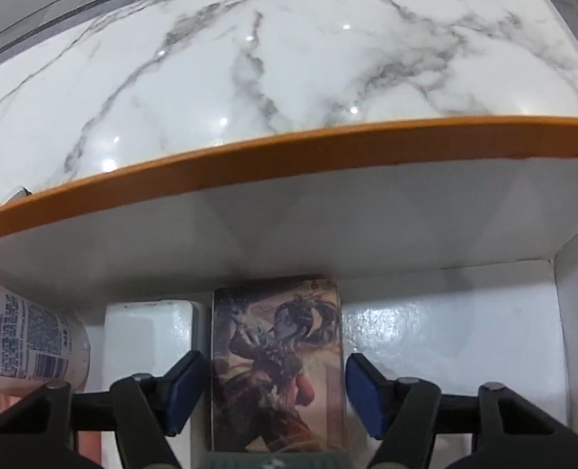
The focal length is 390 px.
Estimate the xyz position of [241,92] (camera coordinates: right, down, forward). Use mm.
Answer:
(-32, -97, 252)

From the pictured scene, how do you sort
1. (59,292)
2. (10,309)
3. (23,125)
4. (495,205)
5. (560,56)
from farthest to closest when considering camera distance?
(23,125) → (560,56) → (59,292) → (10,309) → (495,205)

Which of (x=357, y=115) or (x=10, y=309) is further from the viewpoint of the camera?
(x=357, y=115)

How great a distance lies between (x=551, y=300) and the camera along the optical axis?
0.160 meters

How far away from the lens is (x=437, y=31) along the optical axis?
247 millimetres

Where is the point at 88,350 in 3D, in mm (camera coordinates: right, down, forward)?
(-114, 65, 195)

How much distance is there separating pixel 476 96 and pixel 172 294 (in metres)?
0.216

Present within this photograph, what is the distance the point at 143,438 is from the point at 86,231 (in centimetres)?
8.0

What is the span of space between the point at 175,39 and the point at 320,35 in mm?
125

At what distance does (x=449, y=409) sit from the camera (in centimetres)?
8.4

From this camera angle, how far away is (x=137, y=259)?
14.2 cm

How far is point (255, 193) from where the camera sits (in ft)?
0.350

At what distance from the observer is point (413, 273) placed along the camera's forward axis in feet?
0.585

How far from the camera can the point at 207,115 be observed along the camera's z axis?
250 mm

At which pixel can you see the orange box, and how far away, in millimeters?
(230, 167), 96 millimeters

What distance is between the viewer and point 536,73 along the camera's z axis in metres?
0.220

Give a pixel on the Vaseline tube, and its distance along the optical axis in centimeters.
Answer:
(1, 335), 13.5 centimeters

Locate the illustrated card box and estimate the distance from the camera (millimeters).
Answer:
(277,335), 159 millimeters

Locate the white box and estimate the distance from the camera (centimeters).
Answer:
[149, 330], 16.4 centimeters

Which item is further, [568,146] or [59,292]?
[59,292]

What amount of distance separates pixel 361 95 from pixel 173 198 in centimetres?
16.8
